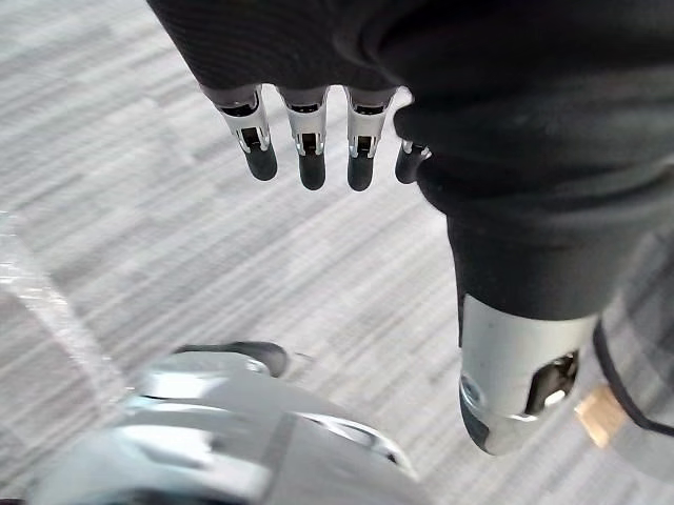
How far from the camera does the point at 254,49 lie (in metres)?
0.08

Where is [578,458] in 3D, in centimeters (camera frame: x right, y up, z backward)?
(48.4, -40.7, -66.3)

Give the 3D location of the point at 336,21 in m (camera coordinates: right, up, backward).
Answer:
(-0.002, 0.047, -0.063)

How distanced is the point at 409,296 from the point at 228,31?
0.57 meters

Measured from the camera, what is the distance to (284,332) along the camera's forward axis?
21.74 inches

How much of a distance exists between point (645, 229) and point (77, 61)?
2.540 ft

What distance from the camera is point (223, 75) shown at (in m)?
0.09

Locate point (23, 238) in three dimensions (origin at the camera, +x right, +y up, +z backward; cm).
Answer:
(-48.0, 3.6, -47.2)

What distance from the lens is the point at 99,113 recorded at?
52.9 cm

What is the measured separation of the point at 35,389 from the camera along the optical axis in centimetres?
45.2

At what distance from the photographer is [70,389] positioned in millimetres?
463

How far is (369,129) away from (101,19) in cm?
70.5

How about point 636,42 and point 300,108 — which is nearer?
point 636,42

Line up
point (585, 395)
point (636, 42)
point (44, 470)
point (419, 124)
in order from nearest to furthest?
1. point (636, 42)
2. point (419, 124)
3. point (44, 470)
4. point (585, 395)

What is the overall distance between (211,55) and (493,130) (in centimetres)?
7.1

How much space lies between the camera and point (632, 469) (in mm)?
696

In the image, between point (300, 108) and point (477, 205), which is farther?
point (300, 108)

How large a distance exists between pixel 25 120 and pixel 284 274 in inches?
18.68

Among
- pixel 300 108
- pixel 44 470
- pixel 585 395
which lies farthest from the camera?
pixel 585 395

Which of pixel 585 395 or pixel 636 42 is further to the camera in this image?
pixel 585 395

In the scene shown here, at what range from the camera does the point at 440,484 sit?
577mm

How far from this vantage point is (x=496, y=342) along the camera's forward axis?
8.1cm

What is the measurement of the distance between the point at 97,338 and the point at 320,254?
36.6 cm
